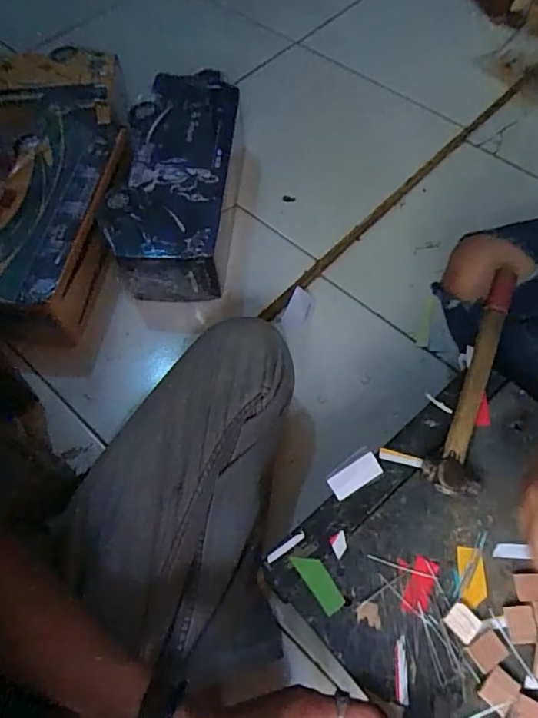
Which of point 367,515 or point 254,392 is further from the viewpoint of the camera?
point 254,392

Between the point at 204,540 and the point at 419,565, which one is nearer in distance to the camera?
the point at 419,565

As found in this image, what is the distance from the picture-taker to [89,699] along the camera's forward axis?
1.194ft

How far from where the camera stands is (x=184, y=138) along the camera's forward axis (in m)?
0.725

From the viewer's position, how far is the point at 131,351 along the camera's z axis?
70.0cm

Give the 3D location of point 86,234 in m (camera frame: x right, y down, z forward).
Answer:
(-0.246, -0.168, 0.681)

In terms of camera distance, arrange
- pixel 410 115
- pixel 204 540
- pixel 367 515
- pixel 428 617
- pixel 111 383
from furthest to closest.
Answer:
1. pixel 410 115
2. pixel 111 383
3. pixel 204 540
4. pixel 367 515
5. pixel 428 617

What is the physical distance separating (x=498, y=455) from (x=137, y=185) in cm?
55.9

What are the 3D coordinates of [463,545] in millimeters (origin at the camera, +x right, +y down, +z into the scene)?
(156, 150, 407)

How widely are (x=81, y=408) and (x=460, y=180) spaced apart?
0.702m

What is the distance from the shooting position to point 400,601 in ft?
1.274

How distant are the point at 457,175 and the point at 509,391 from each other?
20.85 inches

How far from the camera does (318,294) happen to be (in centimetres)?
75.8

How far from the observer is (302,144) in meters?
0.896

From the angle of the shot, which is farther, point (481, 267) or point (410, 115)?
point (410, 115)

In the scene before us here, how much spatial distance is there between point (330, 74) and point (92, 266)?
0.689 metres

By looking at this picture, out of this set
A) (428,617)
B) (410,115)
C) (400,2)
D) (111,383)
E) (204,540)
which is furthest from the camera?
(400,2)

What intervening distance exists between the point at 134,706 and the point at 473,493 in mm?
302

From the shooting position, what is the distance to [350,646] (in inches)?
14.85

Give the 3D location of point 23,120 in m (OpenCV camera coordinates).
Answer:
(-0.363, -0.352, 0.748)

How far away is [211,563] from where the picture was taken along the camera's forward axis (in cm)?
52.0

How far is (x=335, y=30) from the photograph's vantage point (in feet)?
3.869

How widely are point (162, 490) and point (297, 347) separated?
0.978ft
